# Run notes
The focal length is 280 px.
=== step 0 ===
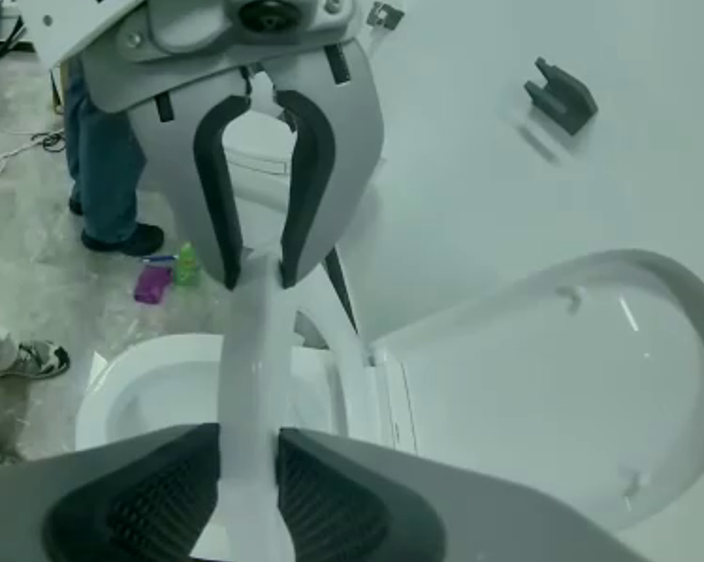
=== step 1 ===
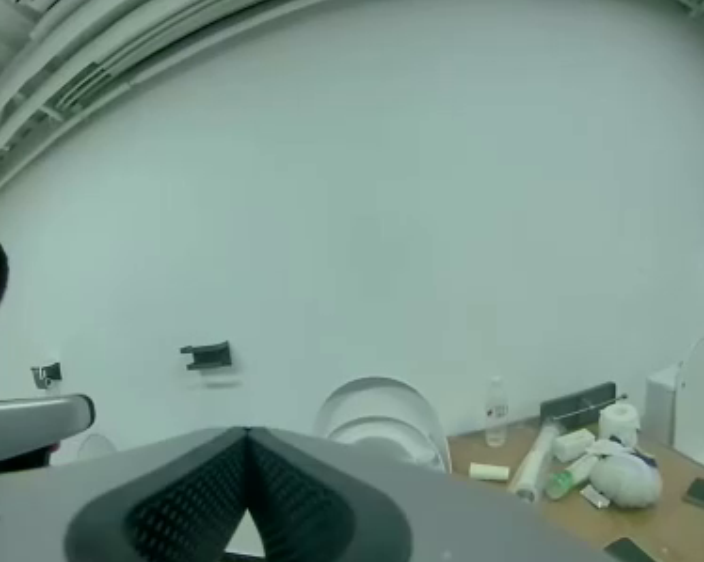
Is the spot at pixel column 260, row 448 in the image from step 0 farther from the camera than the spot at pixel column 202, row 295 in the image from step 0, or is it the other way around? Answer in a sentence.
The spot at pixel column 202, row 295 in the image from step 0 is the farther one.

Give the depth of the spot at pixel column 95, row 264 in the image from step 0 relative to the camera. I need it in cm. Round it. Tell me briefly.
69 centimetres, roughly.

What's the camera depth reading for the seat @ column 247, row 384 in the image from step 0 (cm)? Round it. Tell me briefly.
Depth: 11 centimetres.

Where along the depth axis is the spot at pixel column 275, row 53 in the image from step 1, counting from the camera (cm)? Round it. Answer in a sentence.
The camera is 111 centimetres from the spot at pixel column 275, row 53 in the image from step 1.

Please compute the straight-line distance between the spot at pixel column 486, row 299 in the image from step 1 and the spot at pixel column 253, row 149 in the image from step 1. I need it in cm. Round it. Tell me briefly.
It comes to 105 centimetres.

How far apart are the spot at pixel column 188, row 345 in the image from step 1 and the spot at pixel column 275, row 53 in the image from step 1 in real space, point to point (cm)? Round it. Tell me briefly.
They're about 139 centimetres apart.

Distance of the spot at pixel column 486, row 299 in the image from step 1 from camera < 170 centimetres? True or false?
True.

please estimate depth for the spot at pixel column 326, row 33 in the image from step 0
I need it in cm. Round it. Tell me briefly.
About 8 centimetres from the camera.

